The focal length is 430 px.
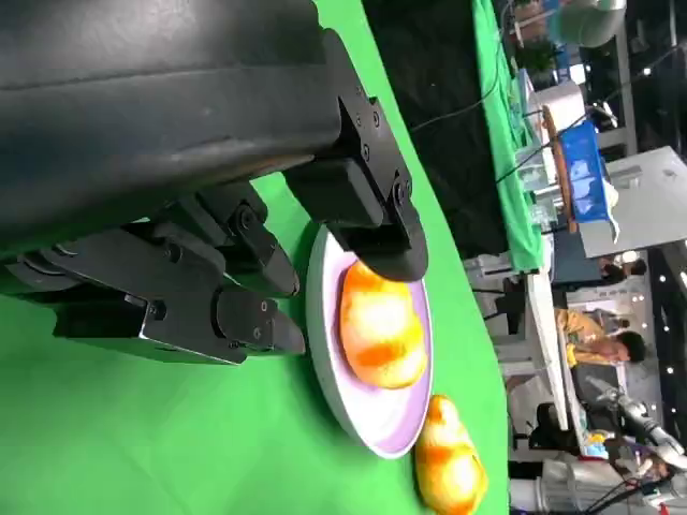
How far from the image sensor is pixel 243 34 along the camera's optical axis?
7.1 centimetres

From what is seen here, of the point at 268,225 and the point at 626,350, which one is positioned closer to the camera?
the point at 268,225

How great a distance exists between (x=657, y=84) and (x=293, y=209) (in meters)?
6.102

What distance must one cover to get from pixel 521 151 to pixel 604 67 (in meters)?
5.136

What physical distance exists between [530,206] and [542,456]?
97.80 inches

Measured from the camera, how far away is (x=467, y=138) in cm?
90.8

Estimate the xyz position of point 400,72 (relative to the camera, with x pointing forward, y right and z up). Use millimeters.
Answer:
(868, 106, 386)

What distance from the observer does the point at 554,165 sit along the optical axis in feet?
3.342

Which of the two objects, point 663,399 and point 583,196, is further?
point 663,399

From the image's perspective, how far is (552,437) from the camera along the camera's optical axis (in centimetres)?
279.4

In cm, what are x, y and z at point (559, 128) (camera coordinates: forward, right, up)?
(197.0, 98.7, 61.8)

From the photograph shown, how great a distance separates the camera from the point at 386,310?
288mm

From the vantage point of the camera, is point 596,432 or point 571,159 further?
point 596,432

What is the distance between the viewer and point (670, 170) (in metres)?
1.393

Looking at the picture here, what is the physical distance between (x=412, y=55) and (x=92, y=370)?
0.857 meters

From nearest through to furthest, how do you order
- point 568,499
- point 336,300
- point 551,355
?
point 336,300, point 551,355, point 568,499

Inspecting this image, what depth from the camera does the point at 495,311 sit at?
3.324 m

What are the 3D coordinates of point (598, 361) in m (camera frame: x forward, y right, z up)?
(2.470, 1.467, -0.604)

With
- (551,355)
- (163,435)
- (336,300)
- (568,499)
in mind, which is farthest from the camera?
(568,499)

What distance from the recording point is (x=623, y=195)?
1.401 meters

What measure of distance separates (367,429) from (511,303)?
2.898 m

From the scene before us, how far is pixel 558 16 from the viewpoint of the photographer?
55.34 inches

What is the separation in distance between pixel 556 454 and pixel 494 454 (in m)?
2.558
